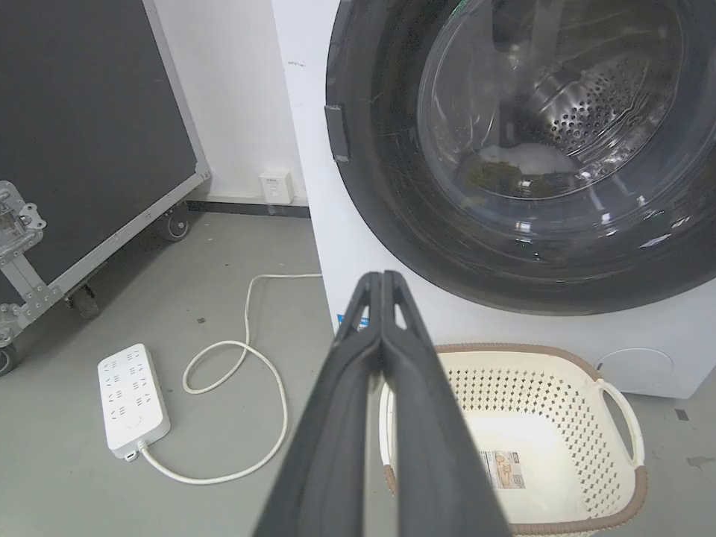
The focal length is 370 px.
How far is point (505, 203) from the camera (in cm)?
47.6
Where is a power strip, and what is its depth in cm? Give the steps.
Location: (132, 403)
Endpoints: (103, 411), (160, 394)
Apparent span = sqrt((160 - 103)^2 + (411 - 394)^2) = 59 px
Physical span: about 10.4 cm
Distance = focal length * physical span / apparent span = 370 * 10.4 / 59 = 65.2 cm
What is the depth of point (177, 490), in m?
0.56
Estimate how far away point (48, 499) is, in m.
0.55
